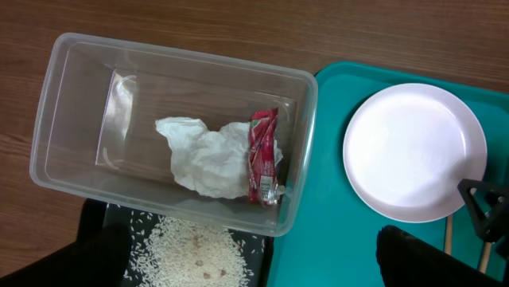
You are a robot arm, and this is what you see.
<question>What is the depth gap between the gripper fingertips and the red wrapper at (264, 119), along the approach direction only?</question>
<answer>~26.9 cm.</answer>
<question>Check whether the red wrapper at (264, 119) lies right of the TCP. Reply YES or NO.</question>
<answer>YES.</answer>
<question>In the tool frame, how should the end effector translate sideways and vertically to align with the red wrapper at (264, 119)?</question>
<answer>Right by 1.2 cm, then down by 5.7 cm.</answer>
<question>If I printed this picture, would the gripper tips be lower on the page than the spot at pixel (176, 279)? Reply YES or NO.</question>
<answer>NO.</answer>
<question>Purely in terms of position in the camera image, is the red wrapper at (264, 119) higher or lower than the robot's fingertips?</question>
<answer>Higher.</answer>
